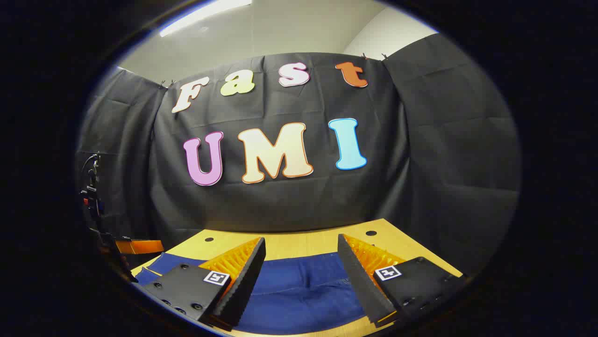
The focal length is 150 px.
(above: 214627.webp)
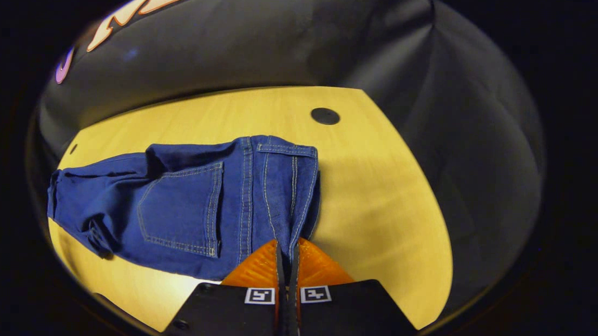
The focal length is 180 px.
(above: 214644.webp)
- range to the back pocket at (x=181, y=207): 161 millimetres
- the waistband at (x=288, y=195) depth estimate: 174 millimetres
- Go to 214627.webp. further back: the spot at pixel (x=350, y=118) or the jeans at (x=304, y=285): the spot at pixel (x=350, y=118)
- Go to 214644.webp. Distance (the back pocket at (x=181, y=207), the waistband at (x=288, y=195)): 123 millimetres
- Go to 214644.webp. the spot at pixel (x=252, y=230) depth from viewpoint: 157 millimetres
